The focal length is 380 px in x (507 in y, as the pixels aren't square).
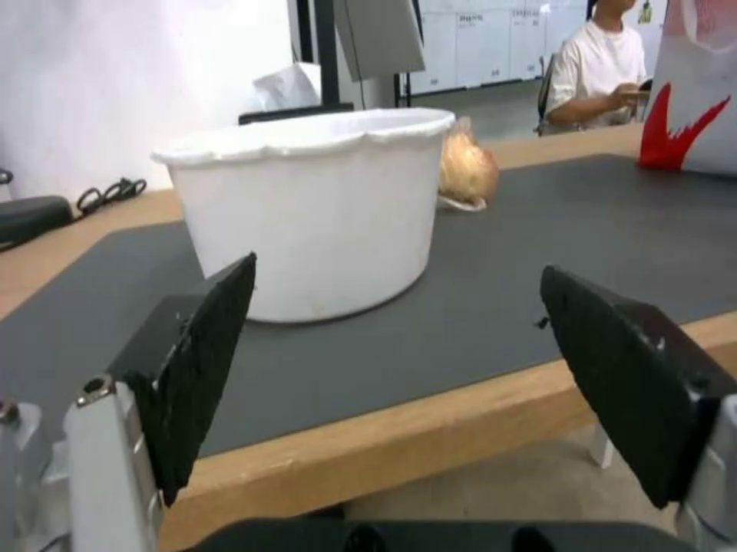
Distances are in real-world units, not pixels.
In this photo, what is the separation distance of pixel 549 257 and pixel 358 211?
180 millimetres

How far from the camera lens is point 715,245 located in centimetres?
30.3

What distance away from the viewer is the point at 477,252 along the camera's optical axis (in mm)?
332

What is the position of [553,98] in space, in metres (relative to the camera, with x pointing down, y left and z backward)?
(-0.749, -1.032, -2.060)

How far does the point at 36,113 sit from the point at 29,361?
62.6 cm

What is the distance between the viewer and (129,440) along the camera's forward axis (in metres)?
0.067

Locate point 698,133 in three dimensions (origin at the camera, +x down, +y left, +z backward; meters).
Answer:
(-0.134, -0.408, -0.454)

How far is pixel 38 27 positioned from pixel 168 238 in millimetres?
478

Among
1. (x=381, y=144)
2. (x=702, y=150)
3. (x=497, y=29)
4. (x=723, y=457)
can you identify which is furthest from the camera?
(x=497, y=29)

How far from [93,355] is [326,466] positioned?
0.180 meters

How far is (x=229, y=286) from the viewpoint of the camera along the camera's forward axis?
107 mm

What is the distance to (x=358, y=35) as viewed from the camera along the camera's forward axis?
1856 mm

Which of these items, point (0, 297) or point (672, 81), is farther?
point (672, 81)

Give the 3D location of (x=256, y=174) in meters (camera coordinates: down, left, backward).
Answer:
(-0.043, 0.062, -0.208)

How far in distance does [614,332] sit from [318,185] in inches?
6.23

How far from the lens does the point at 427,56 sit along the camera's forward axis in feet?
8.871

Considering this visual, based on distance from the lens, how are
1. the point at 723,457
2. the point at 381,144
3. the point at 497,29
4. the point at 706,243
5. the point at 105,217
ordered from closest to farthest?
the point at 723,457 → the point at 381,144 → the point at 706,243 → the point at 105,217 → the point at 497,29

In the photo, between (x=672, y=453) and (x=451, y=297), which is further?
(x=451, y=297)

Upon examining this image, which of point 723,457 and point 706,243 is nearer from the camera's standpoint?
point 723,457

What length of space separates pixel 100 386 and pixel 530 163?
664 millimetres

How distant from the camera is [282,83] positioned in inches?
26.64

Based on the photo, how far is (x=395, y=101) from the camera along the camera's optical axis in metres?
2.619

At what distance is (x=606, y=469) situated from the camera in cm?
112.0
